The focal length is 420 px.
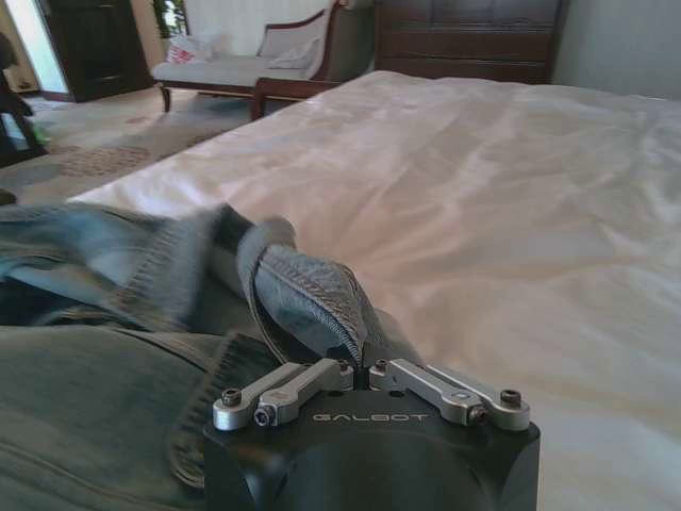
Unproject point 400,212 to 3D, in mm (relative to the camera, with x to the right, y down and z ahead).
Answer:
(90, -62, 578)

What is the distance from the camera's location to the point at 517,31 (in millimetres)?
2447

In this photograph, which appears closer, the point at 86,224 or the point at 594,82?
the point at 86,224

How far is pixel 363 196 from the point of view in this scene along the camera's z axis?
612 millimetres

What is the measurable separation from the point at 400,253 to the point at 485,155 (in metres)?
0.368

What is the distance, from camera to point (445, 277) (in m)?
0.465

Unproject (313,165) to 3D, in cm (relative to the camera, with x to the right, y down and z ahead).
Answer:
(-3.9, -16.3, 74.0)

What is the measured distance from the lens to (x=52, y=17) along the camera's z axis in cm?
376.2

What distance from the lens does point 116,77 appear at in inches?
172.71

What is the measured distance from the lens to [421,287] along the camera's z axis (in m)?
0.454

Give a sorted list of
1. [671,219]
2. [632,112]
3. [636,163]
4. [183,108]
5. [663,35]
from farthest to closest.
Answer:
[183,108] → [663,35] → [632,112] → [636,163] → [671,219]

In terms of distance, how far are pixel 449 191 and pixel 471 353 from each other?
315mm

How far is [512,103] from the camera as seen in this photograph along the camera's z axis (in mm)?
1079

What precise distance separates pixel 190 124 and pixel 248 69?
0.651 meters

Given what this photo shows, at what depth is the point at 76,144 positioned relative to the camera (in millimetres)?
3030

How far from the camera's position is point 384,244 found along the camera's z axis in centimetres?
53.1

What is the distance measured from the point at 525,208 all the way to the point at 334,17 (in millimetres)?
2553

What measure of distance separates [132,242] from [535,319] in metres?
0.373

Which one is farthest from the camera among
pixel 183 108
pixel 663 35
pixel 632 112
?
pixel 183 108

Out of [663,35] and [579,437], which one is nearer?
[579,437]

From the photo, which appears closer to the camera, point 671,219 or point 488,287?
point 488,287

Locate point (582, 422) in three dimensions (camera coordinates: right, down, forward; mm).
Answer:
(186, 124, 310)

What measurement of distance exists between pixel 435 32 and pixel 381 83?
170.5 centimetres
